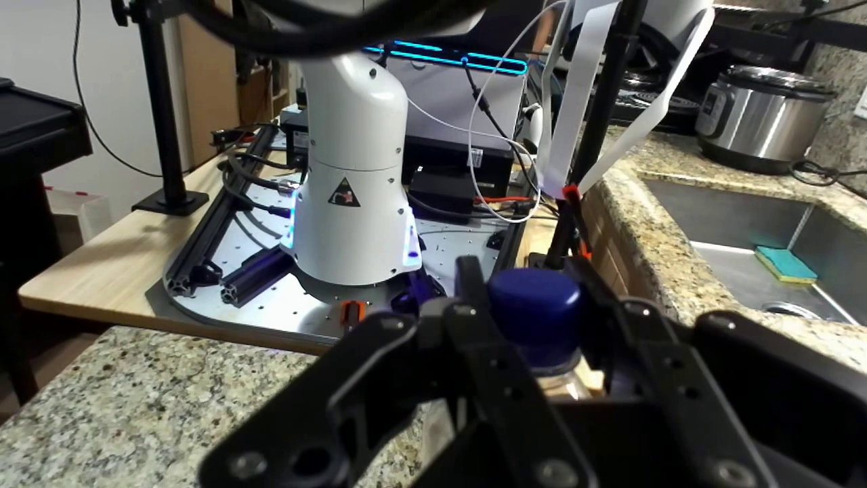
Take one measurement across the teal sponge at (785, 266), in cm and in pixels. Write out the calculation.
True size ≈ 12.6 cm
Edges: (762, 245), (805, 284)
Size in pixels = √((805 − 762)² + (284 − 245)²) = 58 px
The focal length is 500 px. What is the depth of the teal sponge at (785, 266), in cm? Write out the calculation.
Distance from the camera = focal length × true size ÷ size in pixels = 500 × 12.6 ÷ 58 = 108.6 cm
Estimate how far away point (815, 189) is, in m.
1.120
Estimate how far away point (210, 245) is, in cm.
65.4
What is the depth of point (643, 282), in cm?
71.1
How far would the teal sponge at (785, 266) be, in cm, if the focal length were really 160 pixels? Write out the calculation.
Distance from the camera = focal length × true size ÷ size in pixels = 160 × 12.6 ÷ 58 = 34.8 cm
